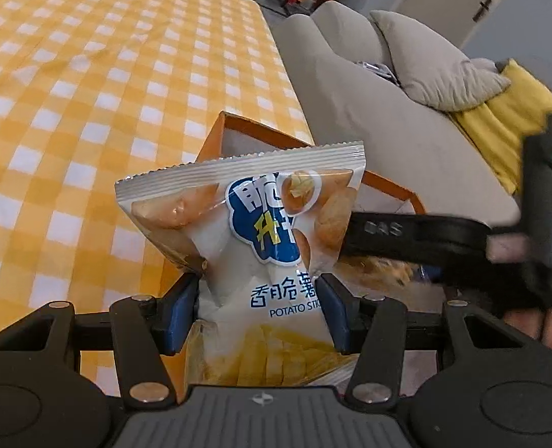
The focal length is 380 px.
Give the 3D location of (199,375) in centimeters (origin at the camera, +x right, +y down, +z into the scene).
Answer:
(-2.7, 5.5, 12.7)

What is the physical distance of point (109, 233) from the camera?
0.292 meters

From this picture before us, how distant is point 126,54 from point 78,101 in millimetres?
143

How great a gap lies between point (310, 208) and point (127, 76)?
39.3 centimetres

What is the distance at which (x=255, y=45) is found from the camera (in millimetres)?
694

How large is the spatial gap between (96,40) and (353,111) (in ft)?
1.842

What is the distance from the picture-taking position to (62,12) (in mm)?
447

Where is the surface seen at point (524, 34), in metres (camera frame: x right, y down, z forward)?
(1.131, -0.814, 1.267)

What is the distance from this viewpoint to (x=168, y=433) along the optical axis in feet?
0.169

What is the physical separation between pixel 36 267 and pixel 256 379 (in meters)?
0.204

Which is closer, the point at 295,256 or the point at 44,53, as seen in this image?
the point at 295,256

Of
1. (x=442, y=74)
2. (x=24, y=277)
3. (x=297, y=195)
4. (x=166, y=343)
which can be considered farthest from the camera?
(x=442, y=74)

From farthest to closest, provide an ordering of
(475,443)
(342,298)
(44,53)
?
(44,53), (342,298), (475,443)

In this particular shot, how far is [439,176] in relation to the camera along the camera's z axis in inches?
29.41

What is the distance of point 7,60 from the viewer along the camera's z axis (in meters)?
0.335

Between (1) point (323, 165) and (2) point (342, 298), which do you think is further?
(1) point (323, 165)

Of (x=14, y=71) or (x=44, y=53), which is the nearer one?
(x=14, y=71)

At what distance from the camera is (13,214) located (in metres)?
0.250

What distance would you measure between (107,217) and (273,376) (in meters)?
0.230

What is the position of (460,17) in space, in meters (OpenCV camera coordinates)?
(1.480, -1.588, 2.403)

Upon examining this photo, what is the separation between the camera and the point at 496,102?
103.7 centimetres

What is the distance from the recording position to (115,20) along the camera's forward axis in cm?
50.6

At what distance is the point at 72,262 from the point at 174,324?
0.652ft
